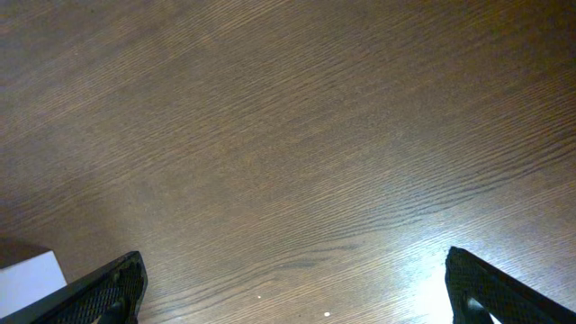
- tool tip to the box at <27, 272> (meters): 0.363
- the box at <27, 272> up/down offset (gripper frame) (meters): 0.167 down
